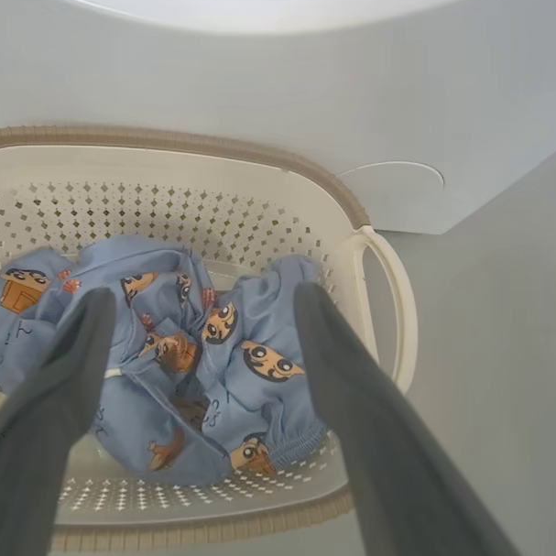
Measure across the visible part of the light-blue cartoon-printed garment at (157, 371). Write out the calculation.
Actual size ≈ 15.1 cm
Opposite edges: (157, 241), (157, 481)
Size in pixels = 481 - 241 = 240 px
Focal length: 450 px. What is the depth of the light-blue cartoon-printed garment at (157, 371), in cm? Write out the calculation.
Distance from the camera = focal length · actual size / size in pixels = 450 · 15.1 / 240 = 28.3 cm
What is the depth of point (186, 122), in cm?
28.9
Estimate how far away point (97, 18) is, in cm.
22.0
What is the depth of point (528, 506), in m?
0.351
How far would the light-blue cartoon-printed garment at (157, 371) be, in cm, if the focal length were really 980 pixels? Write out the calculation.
Distance from the camera = focal length · actual size / size in pixels = 980 · 15.1 / 240 = 61.7 cm
